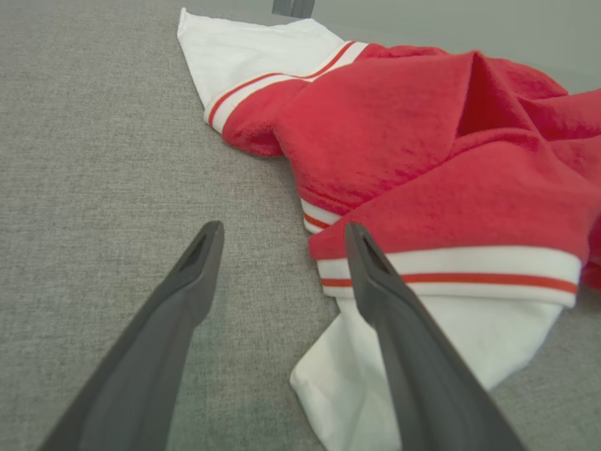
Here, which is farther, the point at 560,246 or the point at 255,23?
the point at 255,23

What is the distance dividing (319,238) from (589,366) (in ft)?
0.495

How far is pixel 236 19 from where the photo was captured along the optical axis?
24.6 centimetres

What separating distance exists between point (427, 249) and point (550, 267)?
3.7 centimetres

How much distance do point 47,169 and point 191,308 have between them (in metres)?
0.114

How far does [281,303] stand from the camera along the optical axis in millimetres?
130

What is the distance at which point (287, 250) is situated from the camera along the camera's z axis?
142 millimetres

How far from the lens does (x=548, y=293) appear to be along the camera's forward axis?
0.102 metres

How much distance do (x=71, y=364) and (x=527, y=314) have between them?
155 mm

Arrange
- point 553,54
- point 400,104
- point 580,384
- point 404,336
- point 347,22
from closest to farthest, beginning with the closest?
point 404,336
point 400,104
point 580,384
point 347,22
point 553,54

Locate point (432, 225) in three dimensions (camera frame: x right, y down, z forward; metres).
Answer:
(0.048, 0.000, 0.115)

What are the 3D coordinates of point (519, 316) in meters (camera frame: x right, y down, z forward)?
(0.071, 0.030, 0.105)

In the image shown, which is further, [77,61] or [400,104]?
[77,61]

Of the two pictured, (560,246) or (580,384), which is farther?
(580,384)

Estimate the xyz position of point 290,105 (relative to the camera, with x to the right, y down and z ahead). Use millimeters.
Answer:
(-5, -57, 144)

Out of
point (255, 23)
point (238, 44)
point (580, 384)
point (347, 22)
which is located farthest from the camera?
point (347, 22)

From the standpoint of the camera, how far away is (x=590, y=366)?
158mm

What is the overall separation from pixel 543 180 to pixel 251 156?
0.413 ft

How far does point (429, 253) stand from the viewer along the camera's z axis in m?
0.115

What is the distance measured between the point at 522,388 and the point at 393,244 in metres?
0.094

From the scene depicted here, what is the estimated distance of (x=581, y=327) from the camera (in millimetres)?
167

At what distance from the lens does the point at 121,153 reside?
14.4 cm

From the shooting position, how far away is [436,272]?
11.3cm
